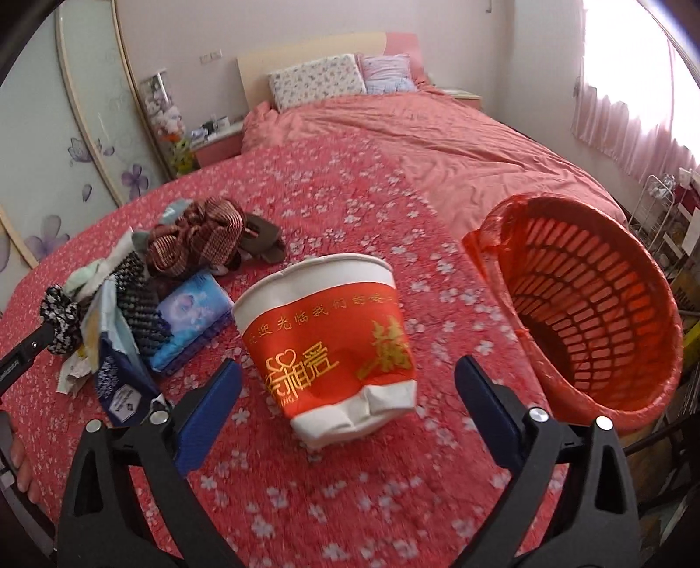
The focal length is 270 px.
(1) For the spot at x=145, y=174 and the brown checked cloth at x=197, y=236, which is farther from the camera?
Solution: The spot at x=145, y=174
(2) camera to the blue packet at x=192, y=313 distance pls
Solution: About 0.15 metres
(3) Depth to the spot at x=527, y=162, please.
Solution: About 0.81 metres
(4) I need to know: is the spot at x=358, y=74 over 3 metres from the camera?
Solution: No
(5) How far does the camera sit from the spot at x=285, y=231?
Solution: About 0.23 metres
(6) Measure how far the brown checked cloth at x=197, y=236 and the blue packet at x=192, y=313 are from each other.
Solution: About 0.05 metres
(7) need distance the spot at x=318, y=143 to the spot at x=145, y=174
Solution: About 1.94 metres
